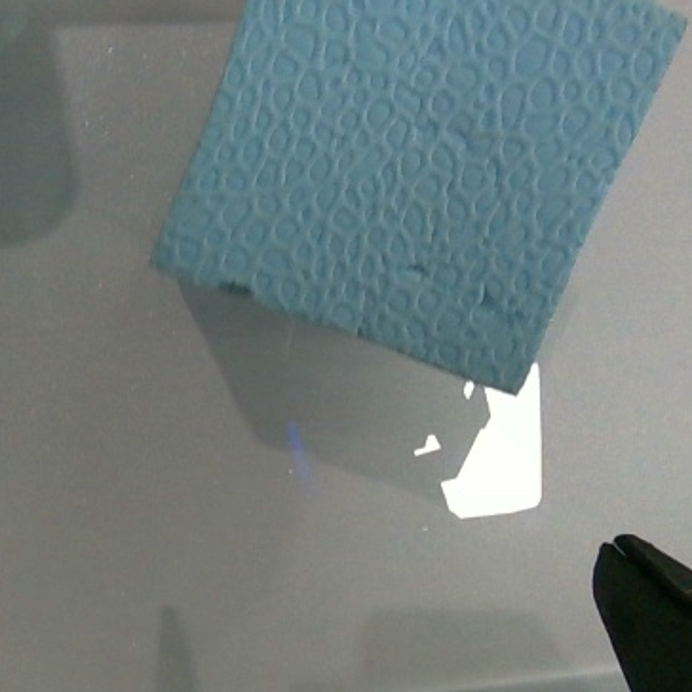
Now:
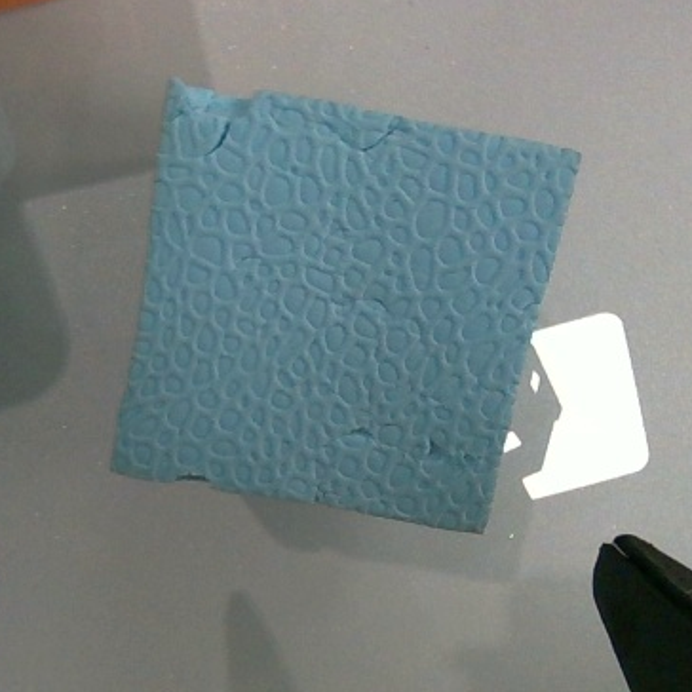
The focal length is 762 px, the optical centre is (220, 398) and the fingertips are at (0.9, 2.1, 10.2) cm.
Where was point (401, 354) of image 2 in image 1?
[473, 194]
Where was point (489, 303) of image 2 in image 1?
[570, 157]
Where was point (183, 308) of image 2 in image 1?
[262, 100]
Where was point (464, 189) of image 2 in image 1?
[570, 33]
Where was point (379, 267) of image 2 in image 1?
[469, 98]
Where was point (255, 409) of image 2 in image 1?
[315, 224]
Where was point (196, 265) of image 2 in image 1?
[285, 56]
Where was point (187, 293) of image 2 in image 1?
[269, 85]
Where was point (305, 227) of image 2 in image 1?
[404, 40]
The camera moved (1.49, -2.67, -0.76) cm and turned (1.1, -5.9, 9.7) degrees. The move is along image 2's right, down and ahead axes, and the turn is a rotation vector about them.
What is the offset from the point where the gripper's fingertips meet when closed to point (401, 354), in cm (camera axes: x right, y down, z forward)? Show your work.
Same point in image 1: (473, 194)
Lens distortion: small
With the camera's turn undone = (473, 194) rotated by (-1.1, 5.9, -9.7) degrees = (523, 154)
Shift in y = 154 - 354 = -200 px
Pixels from centre = 154 - 398 = -244 px
Depth = (focal length * move down - pixels from centre * move ahead) / shift = (762 * (-2.67) - (-244) * (-0.76)) / (-200) = (-2034.54 - 185.44) / (-200) = -2219.98 / (-200) = 11.1 cm
Right of the camera = (x - centre x) * depth / focal length = (401 - 220) * 11.1 / 762 = 2.6 cm
Down from the camera = (y - centre y) * depth / focal length = (354 - 398) * 11.1 / 762 = -0.6 cm
Offset = (right, down, depth) - fingertips = (2.6, -0.6, 11.1) - (0.9, 2.1, 10.2) = (1.7, -2.7, 0.9) cm
Between the fingers? no
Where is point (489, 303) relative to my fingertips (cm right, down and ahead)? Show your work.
Same point in image 1: (570, 157)
Lens distortion: small
With the camera's turn undone = (570, 157) rotated by (-1.1, 5.9, -9.7) degrees = (619, 96)
Shift in y = 96 - 303 = -207 px
Pixels from centre = 96 - 398 = -302 px
Depth = (focal length * move down - pixels from centre * move ahead) / shift = (762 * (-2.67) - (-302) * (-0.76)) / (-207) = (-2034.54 - 229.52) / (-207) = -2264.06 / (-207) = 10.9 cm
Right of the camera = (x - centre x) * depth / focal length = (489 - 220) * 10.9 / 762 = 3.8 cm
Down from the camera = (y - centre y) * depth / focal length = (303 - 398) * 10.9 / 762 = -1.4 cm
Offset = (right, down, depth) - fingertips = (3.8, -1.4, 10.9) - (0.9, 2.1, 10.2) = (2.9, -3.5, 0.7) cm
Between the fingers? no
